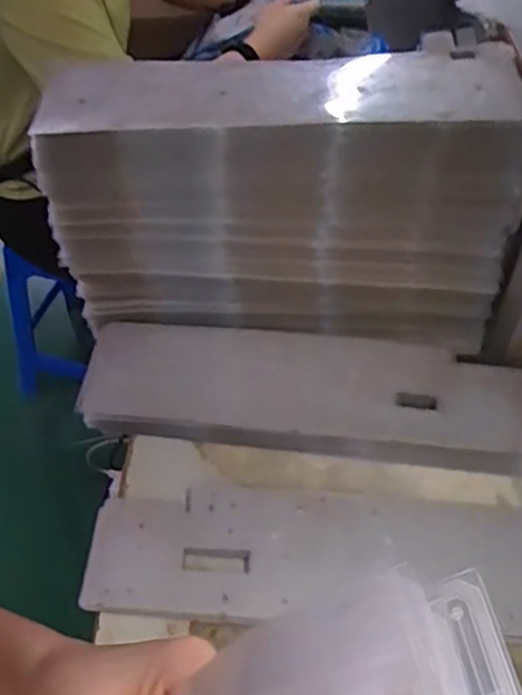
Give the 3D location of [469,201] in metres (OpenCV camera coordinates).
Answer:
(0.186, -0.130, 0.633)

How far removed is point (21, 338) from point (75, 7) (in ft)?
2.477

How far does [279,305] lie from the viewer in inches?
28.04

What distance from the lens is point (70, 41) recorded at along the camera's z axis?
874 millimetres

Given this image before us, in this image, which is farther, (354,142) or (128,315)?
(128,315)

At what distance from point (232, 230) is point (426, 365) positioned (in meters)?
0.226

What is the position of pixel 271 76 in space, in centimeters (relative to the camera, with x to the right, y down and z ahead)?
(0.9, -23.9, 62.7)

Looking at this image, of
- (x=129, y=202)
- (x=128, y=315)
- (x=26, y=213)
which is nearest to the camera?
(x=129, y=202)

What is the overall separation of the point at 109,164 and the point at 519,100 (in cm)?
36.6

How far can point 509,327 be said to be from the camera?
0.723 m

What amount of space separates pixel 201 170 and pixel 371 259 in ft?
0.606

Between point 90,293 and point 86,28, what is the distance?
348mm

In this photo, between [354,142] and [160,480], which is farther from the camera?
[160,480]

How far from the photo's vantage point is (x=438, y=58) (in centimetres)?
65.6

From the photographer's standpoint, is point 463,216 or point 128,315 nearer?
point 463,216

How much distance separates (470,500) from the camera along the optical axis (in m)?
0.612

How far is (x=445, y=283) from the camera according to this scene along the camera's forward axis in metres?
0.680

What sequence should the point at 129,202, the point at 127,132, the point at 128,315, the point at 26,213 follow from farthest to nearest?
the point at 26,213 > the point at 128,315 > the point at 129,202 > the point at 127,132

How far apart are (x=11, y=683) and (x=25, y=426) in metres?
1.495

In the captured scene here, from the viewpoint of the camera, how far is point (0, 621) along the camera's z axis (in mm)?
286

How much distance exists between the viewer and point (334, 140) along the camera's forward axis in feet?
1.932

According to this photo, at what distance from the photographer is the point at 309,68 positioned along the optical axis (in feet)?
2.124

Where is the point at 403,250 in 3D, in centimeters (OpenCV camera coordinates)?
(13.4, -9.1, 66.5)
